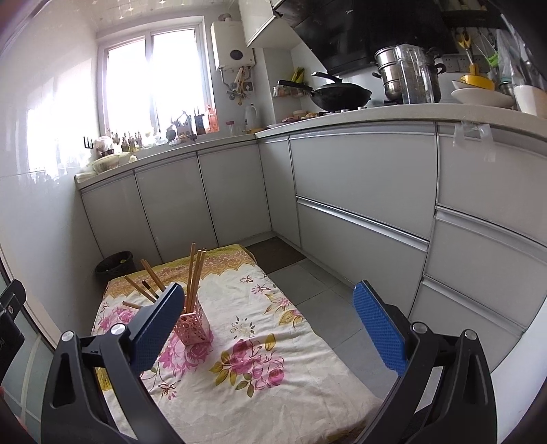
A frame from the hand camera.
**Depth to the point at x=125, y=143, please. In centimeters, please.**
139.0 cm

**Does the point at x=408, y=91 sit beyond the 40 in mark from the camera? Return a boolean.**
false

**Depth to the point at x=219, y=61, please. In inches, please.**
53.4 in

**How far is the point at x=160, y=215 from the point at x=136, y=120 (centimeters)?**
106.3 cm

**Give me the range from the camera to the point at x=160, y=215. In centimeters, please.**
118.5 cm

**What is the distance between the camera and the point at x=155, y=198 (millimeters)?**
1143 mm

